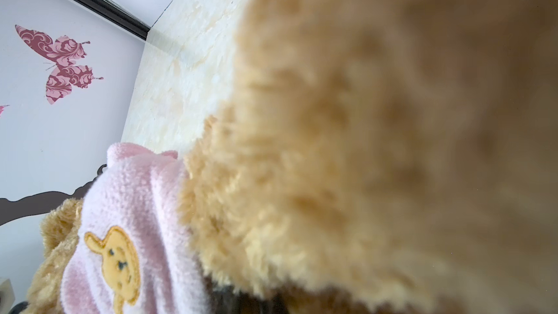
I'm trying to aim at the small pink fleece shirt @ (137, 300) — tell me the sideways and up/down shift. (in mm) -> 46 mm left; 5 mm down
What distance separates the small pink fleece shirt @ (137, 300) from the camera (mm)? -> 94 mm
